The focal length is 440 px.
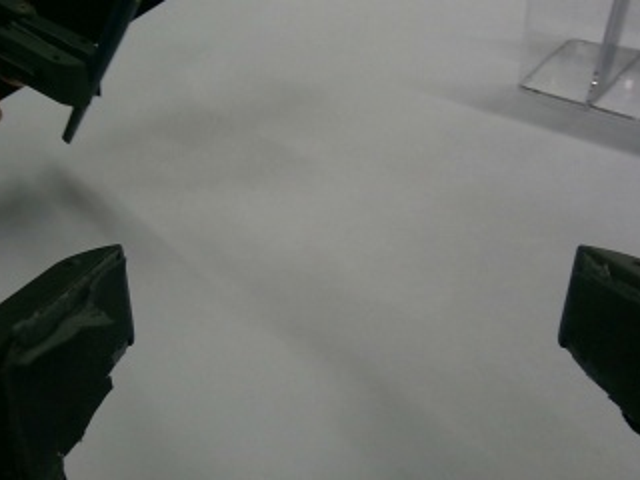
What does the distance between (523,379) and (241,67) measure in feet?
1.050

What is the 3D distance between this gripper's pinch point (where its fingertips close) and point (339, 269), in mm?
108

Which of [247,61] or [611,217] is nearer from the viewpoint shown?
[611,217]

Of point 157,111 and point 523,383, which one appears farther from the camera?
point 157,111

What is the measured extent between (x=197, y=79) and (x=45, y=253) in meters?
0.192

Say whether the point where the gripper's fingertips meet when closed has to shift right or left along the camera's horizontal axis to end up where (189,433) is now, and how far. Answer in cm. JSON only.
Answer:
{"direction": "left", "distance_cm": 6.2}

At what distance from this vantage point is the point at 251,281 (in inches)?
9.01

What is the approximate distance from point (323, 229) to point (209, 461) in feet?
0.408

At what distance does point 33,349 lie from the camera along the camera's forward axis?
0.196 feet

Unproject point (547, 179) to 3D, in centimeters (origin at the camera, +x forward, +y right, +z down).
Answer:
(22.2, 11.4, -3.1)

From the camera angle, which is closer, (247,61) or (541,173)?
(541,173)

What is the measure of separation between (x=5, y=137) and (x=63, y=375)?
438 millimetres

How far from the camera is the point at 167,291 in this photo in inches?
9.41

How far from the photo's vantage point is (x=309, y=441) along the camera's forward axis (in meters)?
0.174

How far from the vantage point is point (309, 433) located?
176 millimetres

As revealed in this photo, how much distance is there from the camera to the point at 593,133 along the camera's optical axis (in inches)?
9.18

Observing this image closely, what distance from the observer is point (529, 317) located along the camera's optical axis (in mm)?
183

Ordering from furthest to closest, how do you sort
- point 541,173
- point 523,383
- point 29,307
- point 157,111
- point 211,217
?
point 157,111 → point 211,217 → point 541,173 → point 523,383 → point 29,307

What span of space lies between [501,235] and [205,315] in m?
0.151

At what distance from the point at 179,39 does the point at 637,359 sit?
470 millimetres

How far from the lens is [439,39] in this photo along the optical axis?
1.056 feet

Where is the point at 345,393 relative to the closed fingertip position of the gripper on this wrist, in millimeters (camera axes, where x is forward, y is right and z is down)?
(69, 6, 57)

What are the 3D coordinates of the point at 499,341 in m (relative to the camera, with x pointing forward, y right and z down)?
(0.180, 0.073, 0.041)

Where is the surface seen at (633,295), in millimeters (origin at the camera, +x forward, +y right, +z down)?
(73, 51, 9)

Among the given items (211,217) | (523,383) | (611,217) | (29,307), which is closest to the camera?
(29,307)

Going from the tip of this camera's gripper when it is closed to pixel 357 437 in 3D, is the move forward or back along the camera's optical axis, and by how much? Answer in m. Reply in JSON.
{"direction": "forward", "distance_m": 0.058}

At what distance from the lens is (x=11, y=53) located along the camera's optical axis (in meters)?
0.188
